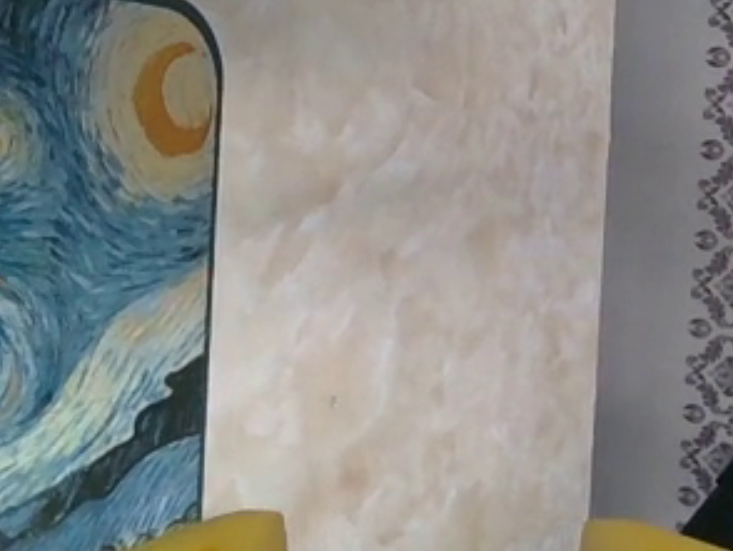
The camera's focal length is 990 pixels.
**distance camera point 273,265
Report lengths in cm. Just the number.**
32.2

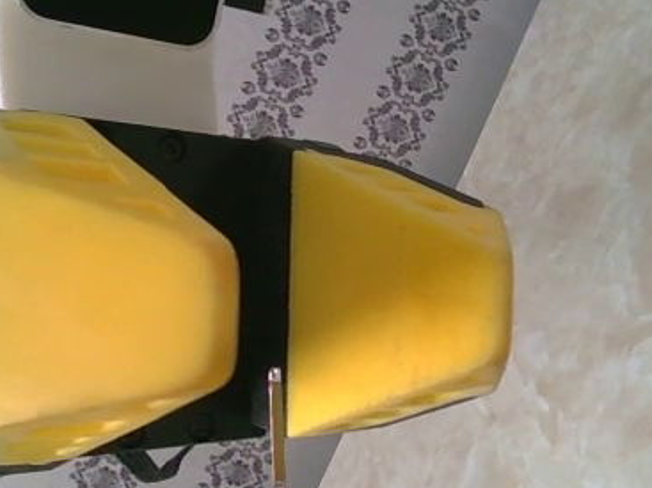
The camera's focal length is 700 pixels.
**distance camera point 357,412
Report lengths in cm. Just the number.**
11.9

